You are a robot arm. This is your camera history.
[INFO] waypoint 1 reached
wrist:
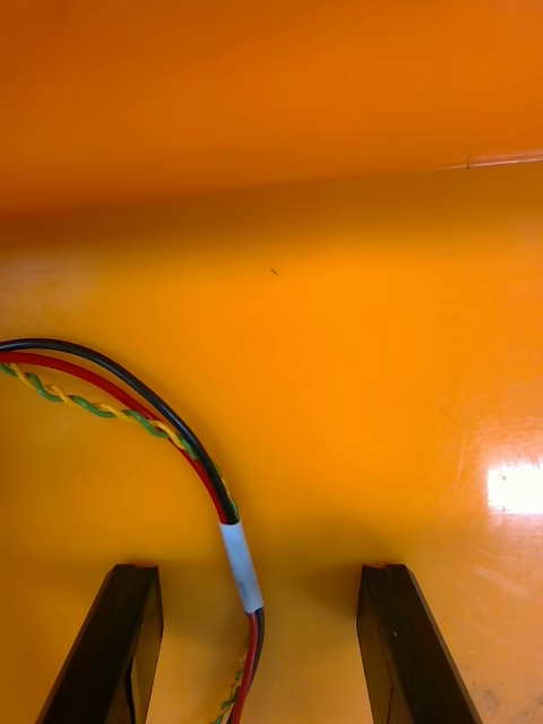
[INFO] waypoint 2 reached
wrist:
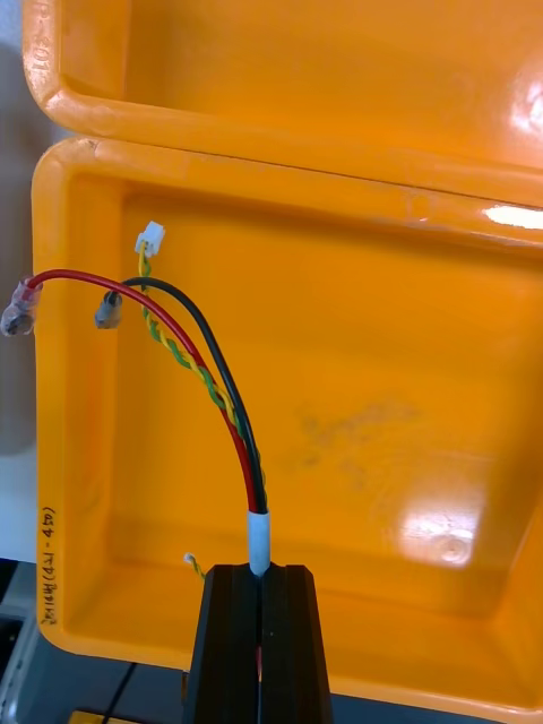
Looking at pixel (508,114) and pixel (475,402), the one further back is pixel (475,402).
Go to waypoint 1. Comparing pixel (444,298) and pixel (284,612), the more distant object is pixel (284,612).
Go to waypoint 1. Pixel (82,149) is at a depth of 73 millimetres.
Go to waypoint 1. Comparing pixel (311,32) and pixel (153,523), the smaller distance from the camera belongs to pixel (311,32).
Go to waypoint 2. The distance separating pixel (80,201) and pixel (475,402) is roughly 258 millimetres.
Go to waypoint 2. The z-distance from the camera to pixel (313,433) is 300 millimetres.
